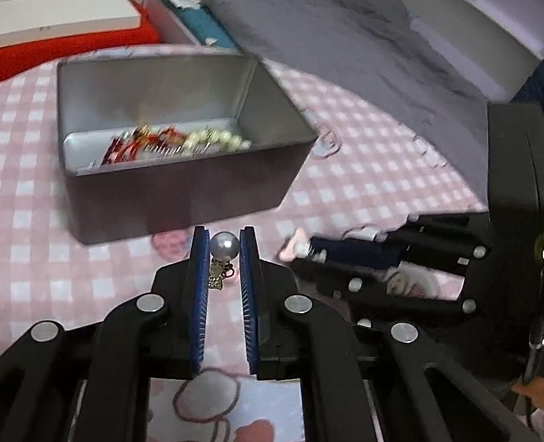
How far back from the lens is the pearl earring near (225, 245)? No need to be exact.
Around 12 centimeters.
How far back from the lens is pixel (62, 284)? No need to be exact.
Around 16 centimeters.
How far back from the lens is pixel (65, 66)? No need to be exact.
Around 16 centimeters.
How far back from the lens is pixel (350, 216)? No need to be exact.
Around 26 centimeters.
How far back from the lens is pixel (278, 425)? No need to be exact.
Around 16 centimeters.
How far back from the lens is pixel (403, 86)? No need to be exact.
Around 90 centimeters.
